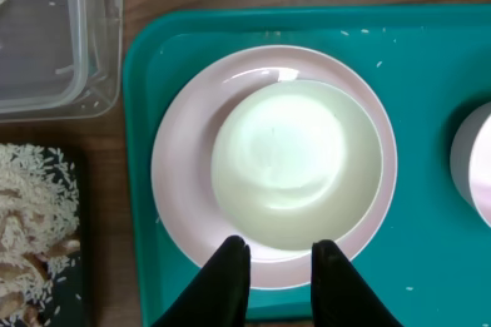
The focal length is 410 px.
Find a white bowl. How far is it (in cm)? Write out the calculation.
Pixel: (298, 157)
Edge pixels: (296, 80), (296, 249)
Size in pixels = 249 - 80 = 169 px
Real size ≈ 12.2 cm
Distance = focal length * real size / size in pixels = 410 * 12.2 / 169 = 29.6 cm
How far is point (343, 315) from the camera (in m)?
0.060
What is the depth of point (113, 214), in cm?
31.1
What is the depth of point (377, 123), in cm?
31.5
